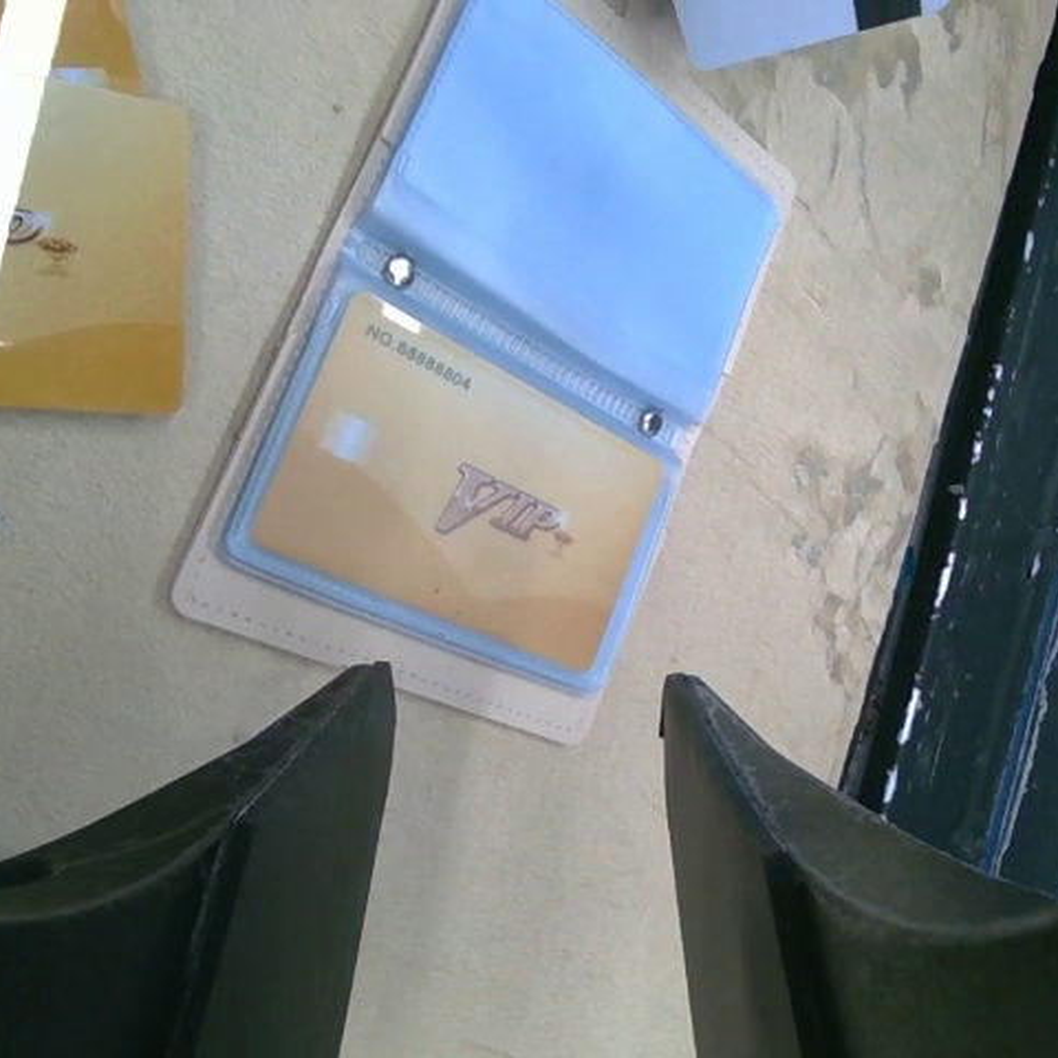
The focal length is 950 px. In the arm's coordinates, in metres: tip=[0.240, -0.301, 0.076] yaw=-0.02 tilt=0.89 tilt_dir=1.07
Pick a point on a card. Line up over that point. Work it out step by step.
Card: pixel (468, 501)
Spot straight below the gripper: (391, 630)
Error right in the image ≈ 0.015 m
Error up in the image ≈ 0.026 m
Image right, in the arm's axes = (cos(yaw), sin(yaw)) = (cos(-0.02), sin(-0.02)) = (1.000, -0.020)
Image up, in the arm's axes = (-sin(yaw), cos(yaw)) = (0.020, 1.000)
Move = error right × image right + error up × image up = 0.015 × (1.000, -0.020) + 0.026 × (0.020, 1.000) = (0.016, 0.026) m
Target = tip + move = (0.240, -0.301) + (0.016, 0.026) = (0.256, -0.275) m
Distance to move = √(0.016² + 0.026²) = 0.031 m
Lined up before the move (within 0.02 m)? 0.031 ≥ 0.02, so no
